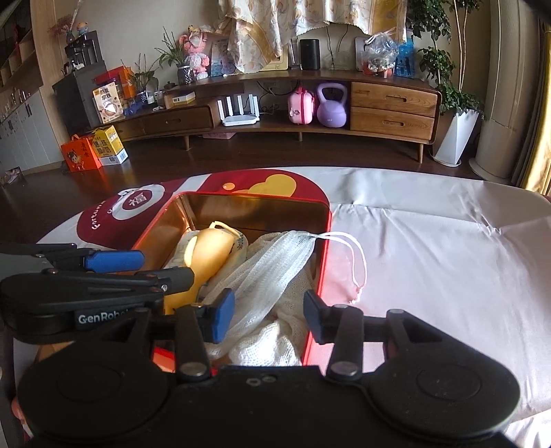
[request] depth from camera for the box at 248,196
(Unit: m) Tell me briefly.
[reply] I'd say 0.277m.
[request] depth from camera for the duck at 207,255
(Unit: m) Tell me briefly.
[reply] I'd say 0.243m.
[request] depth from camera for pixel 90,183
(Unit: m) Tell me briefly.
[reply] I'd say 1.619m.
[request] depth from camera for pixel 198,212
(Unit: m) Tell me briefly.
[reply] I'd say 0.311m.
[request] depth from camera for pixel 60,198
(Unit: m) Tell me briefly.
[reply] I'd say 1.550m.
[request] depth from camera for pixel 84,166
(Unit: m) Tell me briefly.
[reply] I'd say 1.797m.
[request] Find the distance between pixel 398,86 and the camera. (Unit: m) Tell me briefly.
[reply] The depth is 1.065m.
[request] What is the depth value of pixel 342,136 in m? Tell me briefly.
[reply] That's 1.583m.
